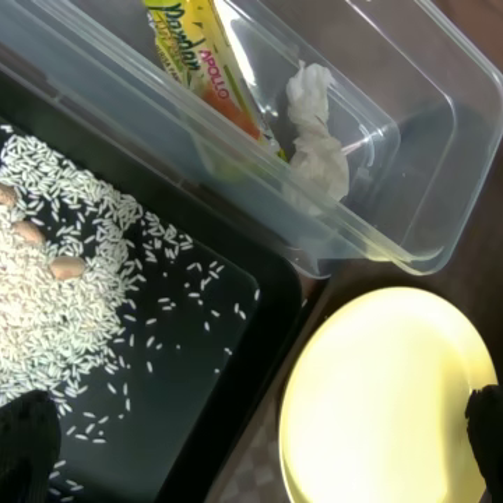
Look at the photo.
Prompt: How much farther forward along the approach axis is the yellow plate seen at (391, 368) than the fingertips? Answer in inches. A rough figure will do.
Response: 8 inches

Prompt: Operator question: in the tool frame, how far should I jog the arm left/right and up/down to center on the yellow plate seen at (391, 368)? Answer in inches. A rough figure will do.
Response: Right by 4 inches; down by 6 inches

